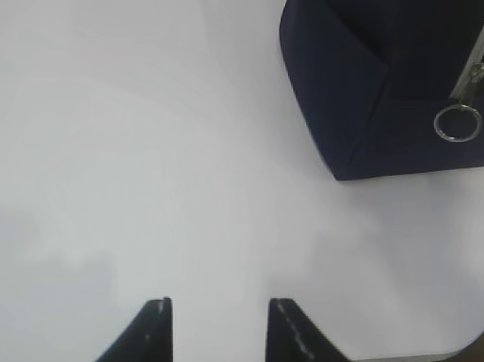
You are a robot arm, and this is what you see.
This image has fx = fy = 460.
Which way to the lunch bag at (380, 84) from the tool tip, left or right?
Right
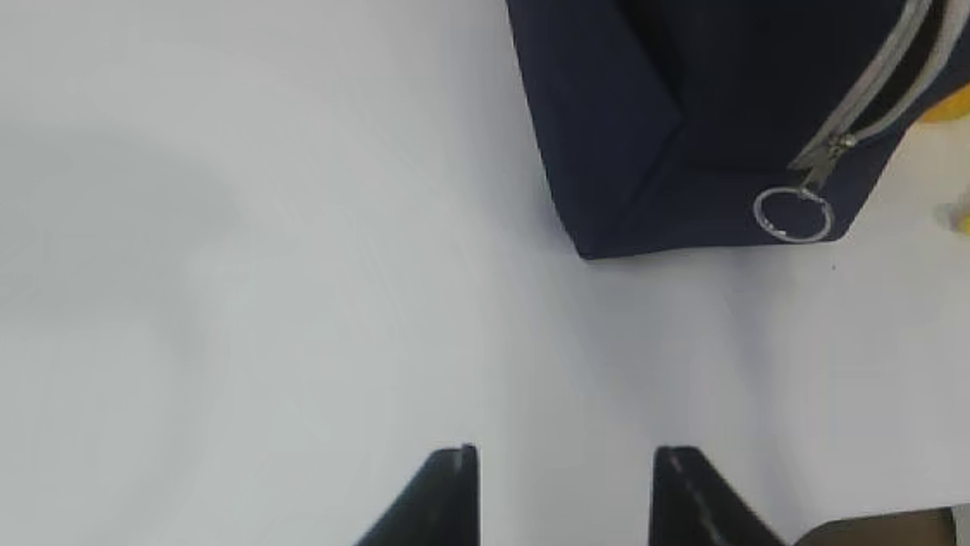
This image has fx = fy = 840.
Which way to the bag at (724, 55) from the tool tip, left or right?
Right
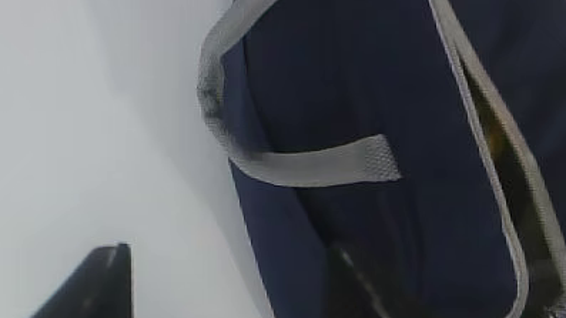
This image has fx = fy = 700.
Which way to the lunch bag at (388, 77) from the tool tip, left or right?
Right
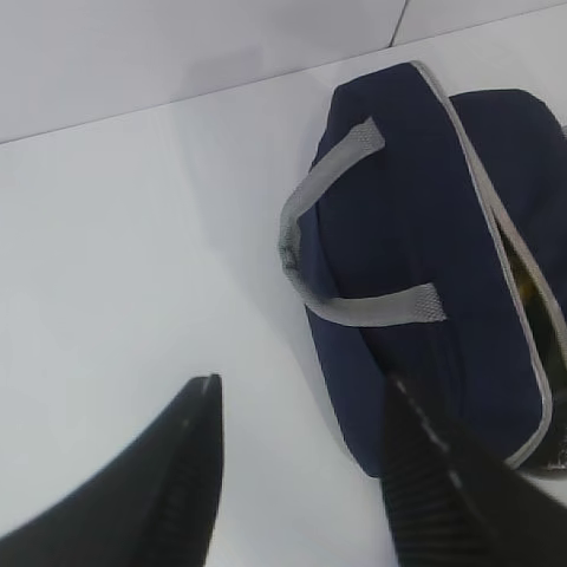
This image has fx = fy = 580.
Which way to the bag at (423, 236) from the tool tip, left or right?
Right
